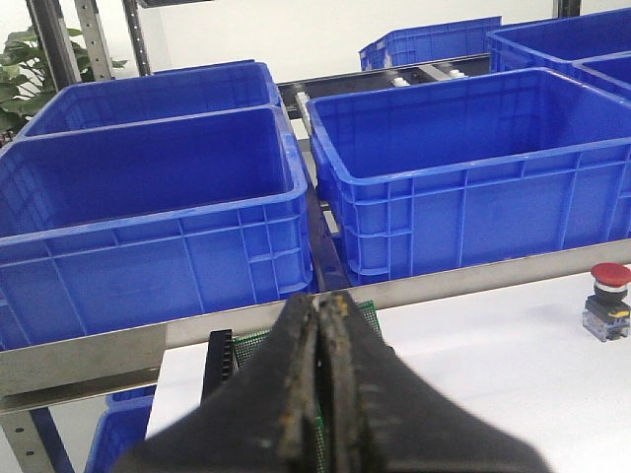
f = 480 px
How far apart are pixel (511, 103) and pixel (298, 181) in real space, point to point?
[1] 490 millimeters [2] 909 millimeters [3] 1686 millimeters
1

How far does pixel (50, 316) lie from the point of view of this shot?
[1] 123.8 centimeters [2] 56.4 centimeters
2

